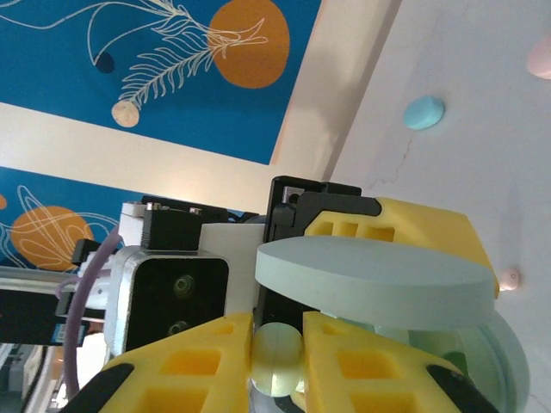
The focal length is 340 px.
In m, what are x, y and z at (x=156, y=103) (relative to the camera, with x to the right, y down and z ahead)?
(-0.227, -0.198, 0.653)

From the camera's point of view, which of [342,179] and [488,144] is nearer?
[488,144]

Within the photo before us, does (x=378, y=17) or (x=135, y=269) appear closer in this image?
(x=135, y=269)

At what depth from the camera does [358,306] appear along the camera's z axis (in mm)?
63

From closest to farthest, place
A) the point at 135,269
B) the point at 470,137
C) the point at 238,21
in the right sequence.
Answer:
the point at 135,269 < the point at 470,137 < the point at 238,21

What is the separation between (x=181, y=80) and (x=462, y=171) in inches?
20.12

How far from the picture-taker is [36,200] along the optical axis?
26.92 inches

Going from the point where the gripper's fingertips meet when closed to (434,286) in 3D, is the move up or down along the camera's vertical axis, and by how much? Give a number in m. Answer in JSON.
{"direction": "up", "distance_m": 0.019}

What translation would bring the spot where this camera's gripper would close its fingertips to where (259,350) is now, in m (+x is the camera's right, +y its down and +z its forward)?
(-0.005, 0.002, -0.011)

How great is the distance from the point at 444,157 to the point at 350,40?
1.194 ft

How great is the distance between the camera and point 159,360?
65 millimetres

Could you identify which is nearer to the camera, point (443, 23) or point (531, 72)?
point (531, 72)

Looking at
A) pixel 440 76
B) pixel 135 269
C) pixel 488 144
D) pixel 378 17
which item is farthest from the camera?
pixel 378 17

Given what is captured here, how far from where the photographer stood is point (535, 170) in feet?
1.102

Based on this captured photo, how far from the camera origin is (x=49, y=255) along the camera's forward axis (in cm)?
74.0

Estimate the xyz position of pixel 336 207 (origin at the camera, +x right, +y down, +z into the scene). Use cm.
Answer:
(2.2, 0.1, 11.9)

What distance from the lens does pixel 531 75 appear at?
35.9 centimetres

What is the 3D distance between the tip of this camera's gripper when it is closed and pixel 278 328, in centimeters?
0.7

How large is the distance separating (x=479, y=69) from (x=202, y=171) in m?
0.526

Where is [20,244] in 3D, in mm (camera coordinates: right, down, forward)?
(-542, 85, 716)

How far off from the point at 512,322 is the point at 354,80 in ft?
1.807

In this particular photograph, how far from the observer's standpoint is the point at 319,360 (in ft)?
0.212

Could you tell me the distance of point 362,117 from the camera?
666mm

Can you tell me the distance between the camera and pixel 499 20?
409mm

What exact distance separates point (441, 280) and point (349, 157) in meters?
0.644

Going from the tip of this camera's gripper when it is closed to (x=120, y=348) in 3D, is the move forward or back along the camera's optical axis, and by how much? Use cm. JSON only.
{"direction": "forward", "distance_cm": 2.2}

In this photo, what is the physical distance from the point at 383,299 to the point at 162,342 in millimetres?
47
